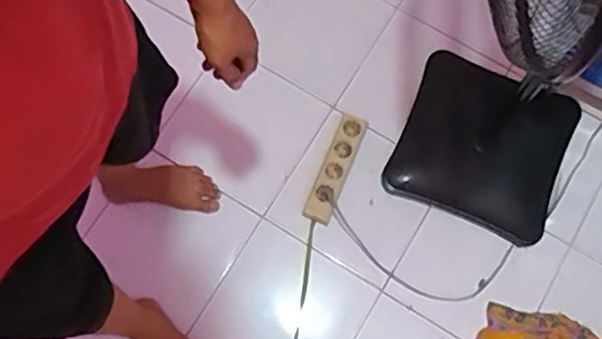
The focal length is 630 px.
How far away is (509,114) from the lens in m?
1.379

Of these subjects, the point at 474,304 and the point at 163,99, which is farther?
the point at 474,304

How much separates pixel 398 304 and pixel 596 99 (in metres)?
0.604

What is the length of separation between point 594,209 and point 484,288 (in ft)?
1.020

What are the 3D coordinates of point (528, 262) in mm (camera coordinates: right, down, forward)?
(477, 194, 1328)

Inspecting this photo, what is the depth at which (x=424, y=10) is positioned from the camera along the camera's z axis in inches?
58.36

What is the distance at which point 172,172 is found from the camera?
1.337 meters

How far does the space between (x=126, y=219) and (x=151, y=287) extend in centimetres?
15.3

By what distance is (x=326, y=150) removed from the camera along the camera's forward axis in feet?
4.457

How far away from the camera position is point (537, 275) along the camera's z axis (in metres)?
1.324

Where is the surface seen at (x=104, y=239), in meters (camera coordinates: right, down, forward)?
(-0.404, 0.144, 1.303)

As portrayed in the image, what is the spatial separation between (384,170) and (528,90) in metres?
0.355

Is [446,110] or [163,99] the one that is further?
[446,110]

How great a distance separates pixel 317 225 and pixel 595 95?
647mm

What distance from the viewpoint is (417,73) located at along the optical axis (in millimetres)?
1452

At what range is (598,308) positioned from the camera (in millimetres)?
1299

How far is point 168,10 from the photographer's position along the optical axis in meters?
1.449

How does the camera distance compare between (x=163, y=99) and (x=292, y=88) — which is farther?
(x=292, y=88)

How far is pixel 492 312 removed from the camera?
1.297 meters

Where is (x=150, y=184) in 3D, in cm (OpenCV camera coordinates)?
(-31.4, 3.2, 132.2)

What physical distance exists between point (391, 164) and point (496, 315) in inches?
15.13
